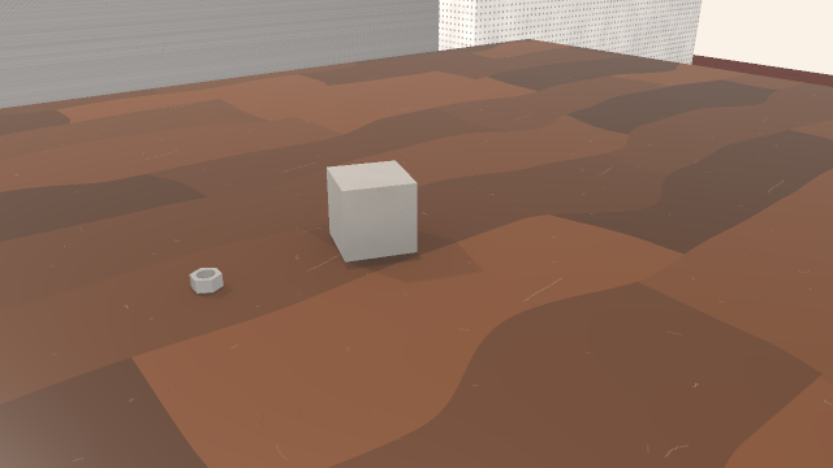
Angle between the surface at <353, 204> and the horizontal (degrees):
90 degrees
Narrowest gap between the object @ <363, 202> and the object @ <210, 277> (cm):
4.5 cm
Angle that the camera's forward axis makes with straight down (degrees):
66 degrees
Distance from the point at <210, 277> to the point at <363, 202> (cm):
6.0 cm
